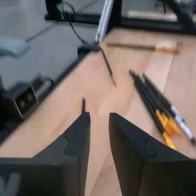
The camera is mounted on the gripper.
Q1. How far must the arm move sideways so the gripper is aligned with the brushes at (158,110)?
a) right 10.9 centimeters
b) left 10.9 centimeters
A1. a

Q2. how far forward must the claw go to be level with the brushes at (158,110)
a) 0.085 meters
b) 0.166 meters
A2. b

